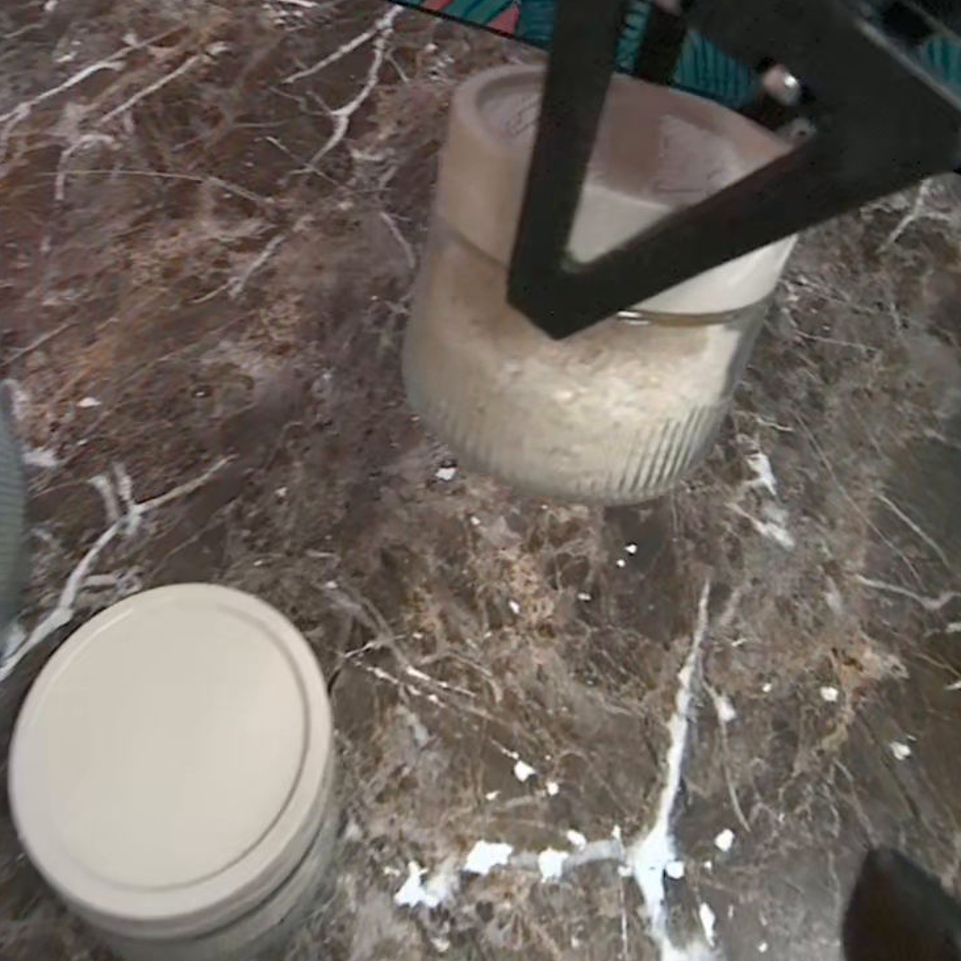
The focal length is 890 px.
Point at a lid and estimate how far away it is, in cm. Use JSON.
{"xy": [168, 759], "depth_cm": 22.0}
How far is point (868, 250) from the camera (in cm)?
46.6
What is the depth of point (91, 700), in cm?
22.8
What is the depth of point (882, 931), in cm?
8.9
